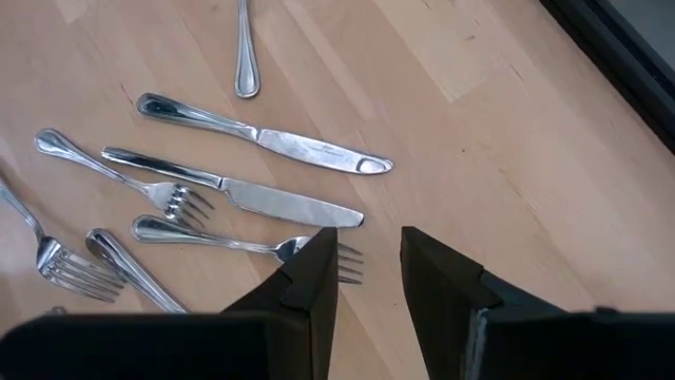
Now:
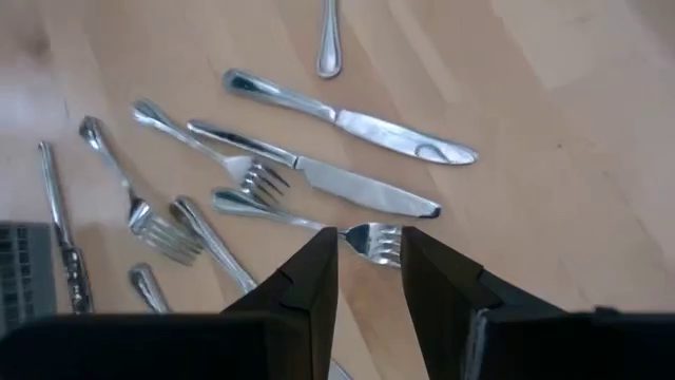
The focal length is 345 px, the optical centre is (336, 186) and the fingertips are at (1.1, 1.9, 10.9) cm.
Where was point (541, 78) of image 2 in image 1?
[442, 91]
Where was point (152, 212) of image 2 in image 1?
[64, 250]
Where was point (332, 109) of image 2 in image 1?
[254, 128]
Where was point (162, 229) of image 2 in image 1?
[78, 267]
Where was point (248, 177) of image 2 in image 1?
[172, 203]
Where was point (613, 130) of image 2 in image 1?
[506, 135]
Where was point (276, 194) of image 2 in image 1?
[202, 218]
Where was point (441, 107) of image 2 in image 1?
[356, 121]
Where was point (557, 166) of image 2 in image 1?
[463, 169]
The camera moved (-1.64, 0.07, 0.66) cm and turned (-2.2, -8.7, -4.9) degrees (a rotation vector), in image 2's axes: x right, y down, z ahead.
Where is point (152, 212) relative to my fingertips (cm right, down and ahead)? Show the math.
Same point in image 1: (64, 250)
Lens distortion: small, but there's too little parallax to triangulate reliably
Estimated depth ≈ 28.2 cm
Right of the camera ≈ -15.2 cm
Down from the camera ≈ 2.1 cm
Offset = (right, down, depth) - fingertips = (-15.2, 2.1, 28.2) - (1.1, 1.9, 10.9) = (-16.3, 0.2, 17.3) cm
Would the fingertips close on that exact spot? no
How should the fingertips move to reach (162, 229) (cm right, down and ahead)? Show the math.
Same point in image 1: (78, 267)
Lens distortion: small, but there's too little parallax to triangulate reliably
Estimated depth ≈ 28.3 cm
Right of the camera = (x - centre x) * depth / focal length = (162 - 336) * 28.3 / 345 = -14.3 cm
Down from the camera = (y - centre y) * depth / focal length = (229 - 186) * 28.3 / 345 = 3.5 cm
Offset = (right, down, depth) - fingertips = (-14.3, 3.5, 28.3) - (1.1, 1.9, 10.9) = (-15.4, 1.6, 17.4) cm
Would the fingertips close on that exact spot? no
